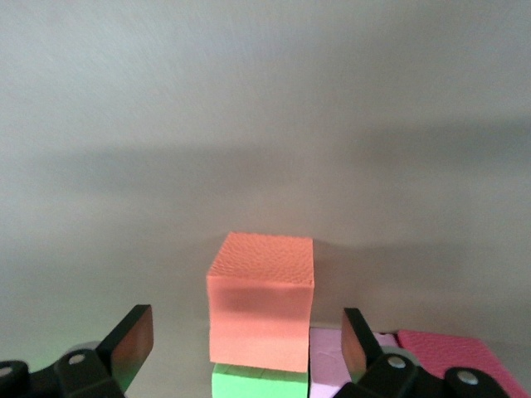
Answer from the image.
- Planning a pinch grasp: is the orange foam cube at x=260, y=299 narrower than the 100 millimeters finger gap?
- Yes
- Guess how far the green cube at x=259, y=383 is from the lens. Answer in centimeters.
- 19.6 centimeters
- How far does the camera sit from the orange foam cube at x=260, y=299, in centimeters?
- 17.2 centimeters
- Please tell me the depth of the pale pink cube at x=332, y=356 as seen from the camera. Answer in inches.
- 8.6 inches
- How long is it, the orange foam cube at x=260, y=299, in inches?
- 3.2 inches
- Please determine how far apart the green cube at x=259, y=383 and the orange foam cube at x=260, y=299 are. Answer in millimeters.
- 64 millimeters
